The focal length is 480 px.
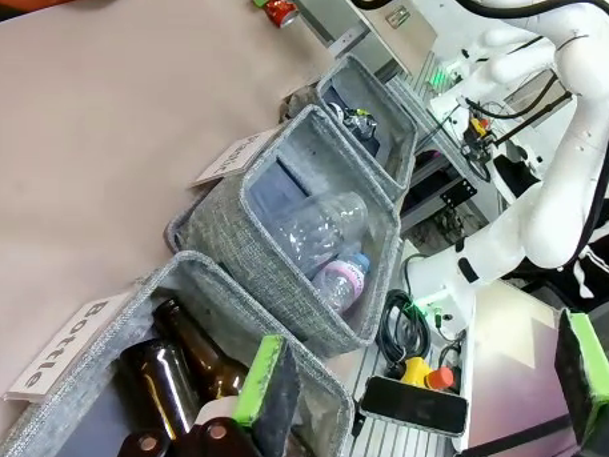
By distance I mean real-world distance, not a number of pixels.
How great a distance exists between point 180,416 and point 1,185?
0.254 m

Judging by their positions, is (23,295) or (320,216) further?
(320,216)

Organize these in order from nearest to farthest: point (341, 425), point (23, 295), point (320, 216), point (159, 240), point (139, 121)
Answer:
point (23, 295) → point (341, 425) → point (159, 240) → point (139, 121) → point (320, 216)

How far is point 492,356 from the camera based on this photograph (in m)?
1.022

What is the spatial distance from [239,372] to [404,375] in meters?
0.491

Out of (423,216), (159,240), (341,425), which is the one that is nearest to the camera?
(341,425)

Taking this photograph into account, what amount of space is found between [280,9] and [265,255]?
65.2cm

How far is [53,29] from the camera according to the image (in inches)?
19.56

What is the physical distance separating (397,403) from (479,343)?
434mm

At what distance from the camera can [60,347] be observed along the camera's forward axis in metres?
0.326

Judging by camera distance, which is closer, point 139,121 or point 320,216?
point 139,121

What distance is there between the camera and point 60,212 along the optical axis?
413 mm

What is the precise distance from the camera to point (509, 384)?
97.9 centimetres

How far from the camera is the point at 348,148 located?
679mm

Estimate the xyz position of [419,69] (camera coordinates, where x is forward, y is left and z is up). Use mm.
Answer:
(1889, -471, 657)

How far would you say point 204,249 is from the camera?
1.539 feet

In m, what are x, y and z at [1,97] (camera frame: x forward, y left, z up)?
(0.409, 0.308, 0.127)

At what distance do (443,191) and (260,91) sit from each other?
1523 mm

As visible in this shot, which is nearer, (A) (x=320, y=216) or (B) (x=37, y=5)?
(B) (x=37, y=5)

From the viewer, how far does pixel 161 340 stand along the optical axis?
0.397 m

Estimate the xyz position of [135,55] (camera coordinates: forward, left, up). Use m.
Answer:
(0.585, 0.227, 0.225)

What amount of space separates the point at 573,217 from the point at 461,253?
26.0cm

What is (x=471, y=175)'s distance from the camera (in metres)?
1.913
